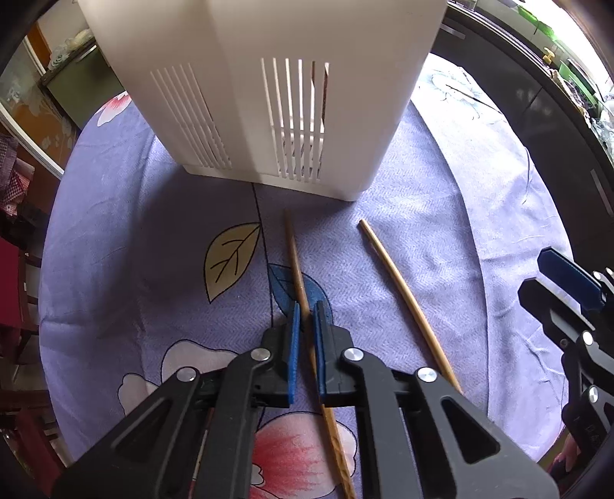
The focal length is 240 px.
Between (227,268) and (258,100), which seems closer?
(258,100)

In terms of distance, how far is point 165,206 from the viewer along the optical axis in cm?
14.9

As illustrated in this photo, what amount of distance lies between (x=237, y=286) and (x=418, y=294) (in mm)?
109

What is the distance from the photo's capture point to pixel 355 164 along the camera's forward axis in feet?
0.357

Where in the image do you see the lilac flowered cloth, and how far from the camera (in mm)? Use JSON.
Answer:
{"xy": [441, 245], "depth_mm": 140}

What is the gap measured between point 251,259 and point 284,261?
0.063ft

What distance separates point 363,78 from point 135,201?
0.181m

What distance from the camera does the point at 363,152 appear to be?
9.9 cm

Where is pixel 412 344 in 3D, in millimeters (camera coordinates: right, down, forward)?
(64, 55, 123)

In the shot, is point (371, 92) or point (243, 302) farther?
point (243, 302)

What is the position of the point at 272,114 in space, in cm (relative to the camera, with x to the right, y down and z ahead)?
(-1.4, -5.7, 8.7)

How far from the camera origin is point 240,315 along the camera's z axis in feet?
0.422

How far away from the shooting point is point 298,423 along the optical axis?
0.110 meters

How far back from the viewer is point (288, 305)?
0.429ft

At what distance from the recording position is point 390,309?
0.129 metres

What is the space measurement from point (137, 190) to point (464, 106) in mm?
351

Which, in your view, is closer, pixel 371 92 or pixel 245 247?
pixel 371 92

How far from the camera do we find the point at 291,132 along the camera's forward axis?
9.6 centimetres

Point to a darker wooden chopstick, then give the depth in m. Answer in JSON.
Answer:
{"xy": [297, 268], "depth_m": 0.135}
